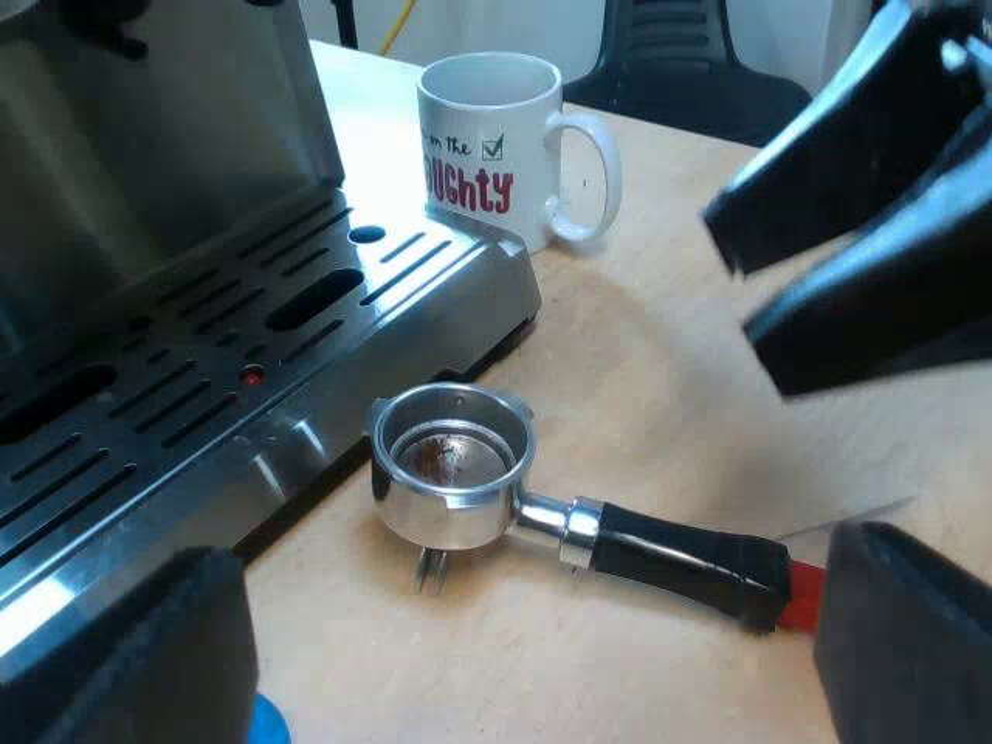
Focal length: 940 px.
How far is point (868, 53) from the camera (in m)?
0.241
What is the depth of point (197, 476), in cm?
34.1
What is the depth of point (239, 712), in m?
0.115
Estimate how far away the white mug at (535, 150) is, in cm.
53.6
